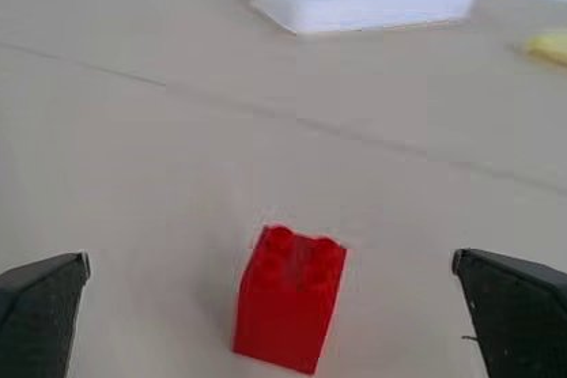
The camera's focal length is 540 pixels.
[request] If I'm looking through this camera, how far away is the red block?
[A] 162 mm
[B] 228 mm
[reply] [A]
[request] Would a 47 mm slot accommodate the red block widthwise?
[A] No
[B] Yes
[reply] [B]
[request] Report the longest visible dimension of the red block.
[A] 26 mm
[B] 44 mm
[reply] [B]
